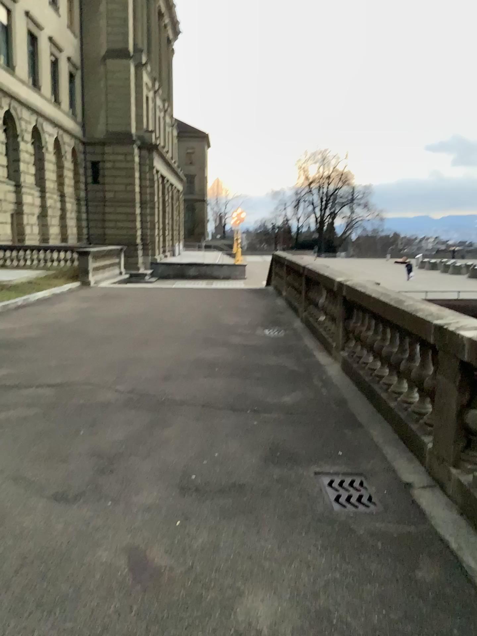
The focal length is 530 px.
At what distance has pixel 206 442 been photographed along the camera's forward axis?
4.00 m

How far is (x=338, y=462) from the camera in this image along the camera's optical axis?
12.5 ft

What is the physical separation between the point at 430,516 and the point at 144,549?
1657mm

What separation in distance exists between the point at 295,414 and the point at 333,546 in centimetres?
191

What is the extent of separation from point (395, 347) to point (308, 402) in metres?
0.97

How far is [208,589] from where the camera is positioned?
2383 mm

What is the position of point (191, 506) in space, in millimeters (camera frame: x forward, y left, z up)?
(3074, 268, -1138)

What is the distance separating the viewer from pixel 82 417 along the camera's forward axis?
14.1 feet

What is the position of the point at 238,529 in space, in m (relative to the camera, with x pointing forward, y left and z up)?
(2.88, -0.01, -1.19)

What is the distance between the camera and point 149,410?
15.0 ft

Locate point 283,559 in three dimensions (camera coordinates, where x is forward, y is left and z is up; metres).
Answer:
(2.64, -0.23, -1.24)

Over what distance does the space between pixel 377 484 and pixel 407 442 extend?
2.48 ft

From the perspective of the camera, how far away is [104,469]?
136 inches

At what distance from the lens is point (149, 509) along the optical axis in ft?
9.86

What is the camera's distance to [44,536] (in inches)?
105

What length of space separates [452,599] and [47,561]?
188 cm

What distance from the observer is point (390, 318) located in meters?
4.64
